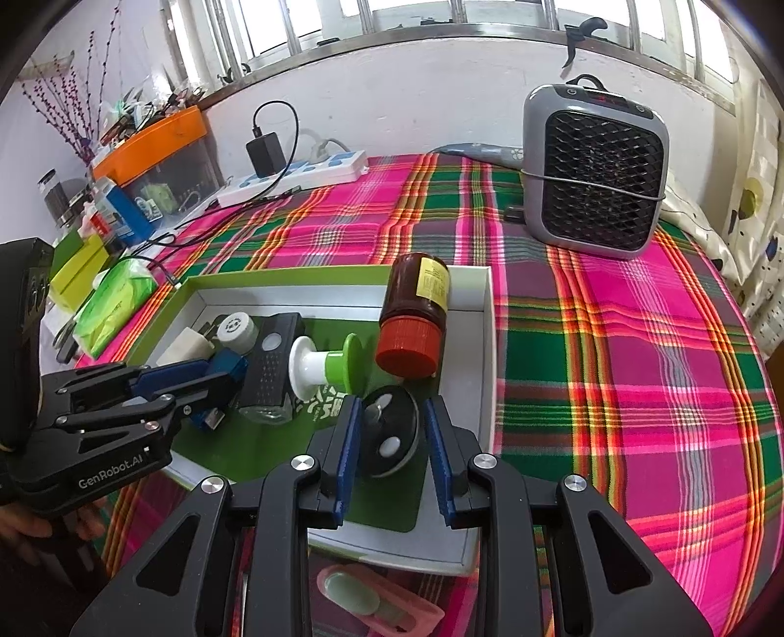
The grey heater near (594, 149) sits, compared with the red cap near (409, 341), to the right in the photo.
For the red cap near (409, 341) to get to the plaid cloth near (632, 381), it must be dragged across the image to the right.
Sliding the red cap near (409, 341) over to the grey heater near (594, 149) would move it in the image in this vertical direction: up.
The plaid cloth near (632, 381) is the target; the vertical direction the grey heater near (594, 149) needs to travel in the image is down.
